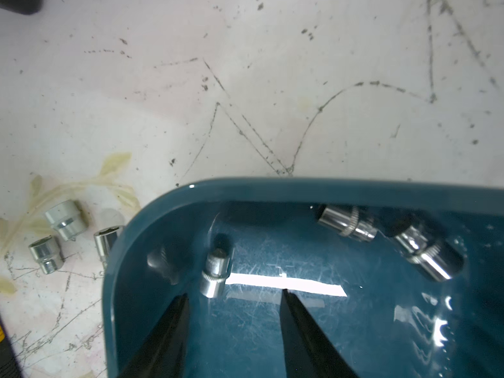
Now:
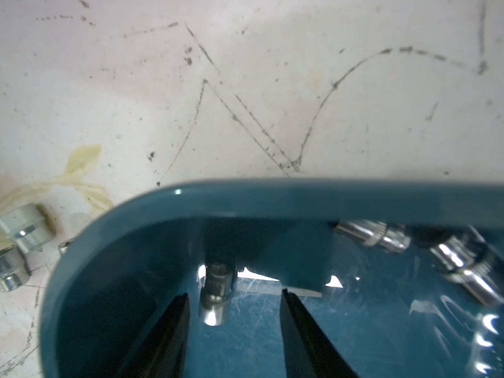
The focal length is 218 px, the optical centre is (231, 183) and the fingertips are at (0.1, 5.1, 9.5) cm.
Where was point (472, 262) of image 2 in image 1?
[425, 245]
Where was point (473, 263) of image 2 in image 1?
[426, 247]
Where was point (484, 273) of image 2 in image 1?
[434, 254]
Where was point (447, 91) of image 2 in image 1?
[407, 116]
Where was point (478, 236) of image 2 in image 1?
[431, 226]
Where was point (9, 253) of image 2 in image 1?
[48, 241]
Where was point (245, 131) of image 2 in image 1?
[249, 143]
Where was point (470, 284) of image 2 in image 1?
[425, 264]
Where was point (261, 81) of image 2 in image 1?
[262, 104]
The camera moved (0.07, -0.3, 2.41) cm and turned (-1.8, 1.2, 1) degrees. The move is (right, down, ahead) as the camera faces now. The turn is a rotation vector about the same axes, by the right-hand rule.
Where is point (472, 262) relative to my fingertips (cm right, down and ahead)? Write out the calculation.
Same point in image 1: (425, 245)
Lens distortion: small
With the camera's turn undone = (425, 245) rotated by (1.8, -1.2, -1) degrees = (416, 233)
Disparity in x = 416 - 472 = -56 px
Pixels from centre = 416 - 231 = 185 px
Depth = (focal length * move right - pixels from centre * move ahead) / disparity = (218 * 0.07 - 185 * 2.41) / (-56) = (15.26 - 445.85) / (-56) = -430.59 / (-56) = 7.7 cm
Right of the camera ~ 8.6 cm
Down from the camera ~ 2.6 cm
Offset = (right, down, depth) - fingertips = (8.6, 2.6, 7.7) - (0.1, 5.1, 9.5) = (8.5, -2.5, -1.8) cm
Between the fingers? no
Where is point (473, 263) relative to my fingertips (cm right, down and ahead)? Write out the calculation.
Same point in image 1: (426, 247)
Lens distortion: small
With the camera's turn undone = (426, 247) rotated by (1.8, -1.2, -1) degrees = (417, 235)
Disparity in x = 417 - 473 = -56 px
Pixels from centre = 417 - 231 = 186 px
Depth = (focal length * move right - pixels from centre * move ahead) / disparity = (218 * 0.07 - 186 * 2.41) / (-56) = (15.26 - 448.26) / (-56) = -433 / (-56) = 7.7 cm
Right of the camera = (x - centre x) * depth / focal length = (473 - 231) * 7.7 / 218 = 8.5 cm
Down from the camera = (y - centre y) * depth / focal length = (263 - 183) * 7.7 / 218 = 2.8 cm
Offset = (right, down, depth) - fingertips = (8.5, 2.8, 7.7) - (0.1, 5.1, 9.5) = (8.4, -2.3, -1.8) cm
Between the fingers? no
